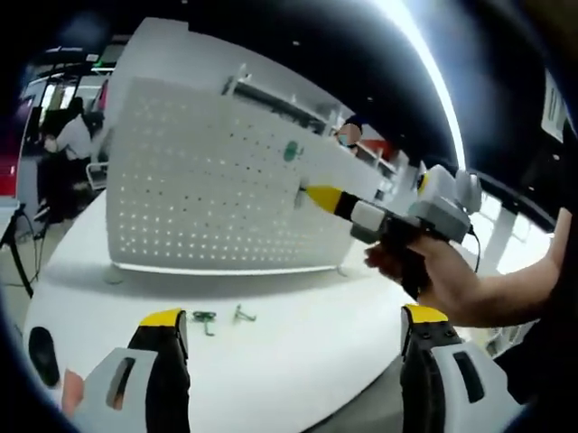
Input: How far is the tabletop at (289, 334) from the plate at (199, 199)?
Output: Around 31.0 cm.
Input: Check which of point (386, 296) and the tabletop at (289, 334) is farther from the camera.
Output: Point (386, 296).
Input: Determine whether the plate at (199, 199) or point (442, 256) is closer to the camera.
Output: Point (442, 256).
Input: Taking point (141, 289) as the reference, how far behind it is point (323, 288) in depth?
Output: Around 25.8 cm.
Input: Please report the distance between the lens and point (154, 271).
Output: Around 32.8 cm.
